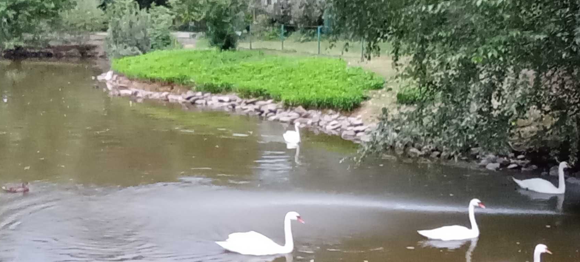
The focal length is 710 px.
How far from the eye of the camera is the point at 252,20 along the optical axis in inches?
1233

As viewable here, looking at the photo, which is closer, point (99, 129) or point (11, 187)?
point (11, 187)

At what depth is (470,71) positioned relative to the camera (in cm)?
979

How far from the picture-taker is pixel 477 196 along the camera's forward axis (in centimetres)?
1194

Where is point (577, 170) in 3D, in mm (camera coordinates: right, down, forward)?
(5378, 739, 12851)

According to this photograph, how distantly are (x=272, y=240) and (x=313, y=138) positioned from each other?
7988 millimetres

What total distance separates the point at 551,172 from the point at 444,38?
4.89 m

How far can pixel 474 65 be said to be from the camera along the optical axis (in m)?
9.73

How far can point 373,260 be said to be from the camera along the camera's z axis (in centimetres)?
895

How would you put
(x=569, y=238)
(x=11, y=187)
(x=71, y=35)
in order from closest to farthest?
(x=569, y=238), (x=11, y=187), (x=71, y=35)

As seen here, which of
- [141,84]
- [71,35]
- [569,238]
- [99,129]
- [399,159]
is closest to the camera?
[569,238]

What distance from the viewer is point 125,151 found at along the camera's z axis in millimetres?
15504

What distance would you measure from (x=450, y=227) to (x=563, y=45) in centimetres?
292

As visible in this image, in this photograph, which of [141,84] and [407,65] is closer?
[407,65]

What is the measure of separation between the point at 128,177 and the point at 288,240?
4935 mm

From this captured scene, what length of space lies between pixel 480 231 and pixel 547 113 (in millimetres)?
2419

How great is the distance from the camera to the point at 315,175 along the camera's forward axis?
1348cm

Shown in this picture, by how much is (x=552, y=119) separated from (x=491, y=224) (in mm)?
3653

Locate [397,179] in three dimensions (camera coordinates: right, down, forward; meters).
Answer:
(2.01, 0.90, 13.10)

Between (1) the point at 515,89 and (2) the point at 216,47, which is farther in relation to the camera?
(2) the point at 216,47

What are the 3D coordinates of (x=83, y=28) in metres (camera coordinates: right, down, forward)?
(-10.61, -5.31, 38.11)

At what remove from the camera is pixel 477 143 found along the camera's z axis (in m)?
10.8

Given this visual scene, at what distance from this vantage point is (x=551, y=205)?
36.9 feet
